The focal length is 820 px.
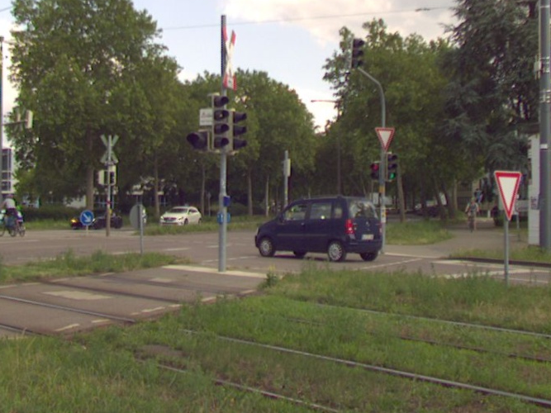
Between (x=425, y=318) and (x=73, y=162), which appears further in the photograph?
(x=73, y=162)

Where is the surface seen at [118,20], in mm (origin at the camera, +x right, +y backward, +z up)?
(-11019, -56421, 12665)

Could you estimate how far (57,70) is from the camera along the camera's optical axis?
52.0m

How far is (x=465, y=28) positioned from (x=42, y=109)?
28.6 metres

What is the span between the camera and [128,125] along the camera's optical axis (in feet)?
176

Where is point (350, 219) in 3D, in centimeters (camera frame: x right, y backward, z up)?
(183, -2097, -29)

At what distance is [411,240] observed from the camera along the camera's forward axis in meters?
35.3

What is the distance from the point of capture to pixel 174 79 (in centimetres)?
6378

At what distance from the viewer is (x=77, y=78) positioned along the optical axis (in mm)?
52660

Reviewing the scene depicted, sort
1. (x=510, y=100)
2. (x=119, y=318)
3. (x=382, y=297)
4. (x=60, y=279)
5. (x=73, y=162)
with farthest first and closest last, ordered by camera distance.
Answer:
(x=73, y=162), (x=510, y=100), (x=60, y=279), (x=382, y=297), (x=119, y=318)

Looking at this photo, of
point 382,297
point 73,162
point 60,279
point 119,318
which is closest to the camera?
point 119,318

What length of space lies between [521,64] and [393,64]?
23.1 ft

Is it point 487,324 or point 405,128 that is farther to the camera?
point 405,128

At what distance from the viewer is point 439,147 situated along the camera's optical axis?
63037mm

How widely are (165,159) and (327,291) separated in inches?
2357

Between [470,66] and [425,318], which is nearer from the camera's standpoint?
[425,318]

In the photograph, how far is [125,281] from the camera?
1543 cm

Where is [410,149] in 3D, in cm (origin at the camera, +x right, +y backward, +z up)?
(804, -5093, 339)

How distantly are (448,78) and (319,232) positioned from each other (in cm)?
3605

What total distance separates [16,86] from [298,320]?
5512 centimetres

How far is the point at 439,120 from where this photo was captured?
195 ft

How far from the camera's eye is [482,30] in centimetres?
4940

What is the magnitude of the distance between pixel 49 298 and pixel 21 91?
47.9 m
